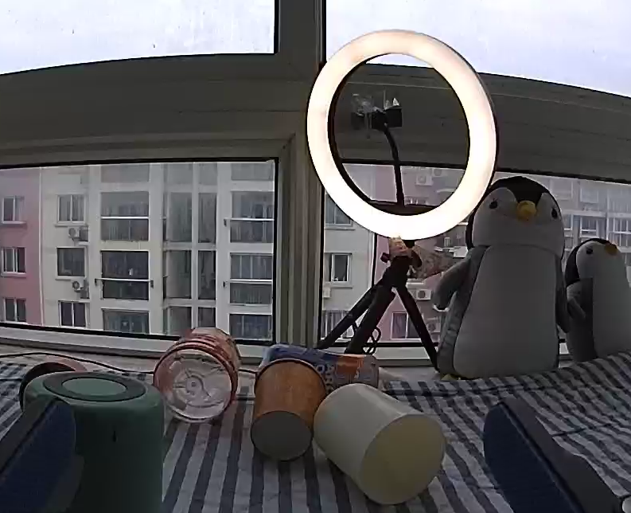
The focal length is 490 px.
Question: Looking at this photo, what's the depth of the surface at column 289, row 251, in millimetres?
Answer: I'd say 714 mm.

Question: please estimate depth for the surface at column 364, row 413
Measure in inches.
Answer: I'd estimate 14.0 in.

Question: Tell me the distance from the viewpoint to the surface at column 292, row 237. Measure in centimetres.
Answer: Maybe 71.0 cm.

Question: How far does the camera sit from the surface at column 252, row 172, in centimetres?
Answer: I'd say 75.6 cm.

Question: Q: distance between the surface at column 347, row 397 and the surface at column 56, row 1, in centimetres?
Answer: I'd say 78.1 cm.

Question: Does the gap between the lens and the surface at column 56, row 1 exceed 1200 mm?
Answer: no

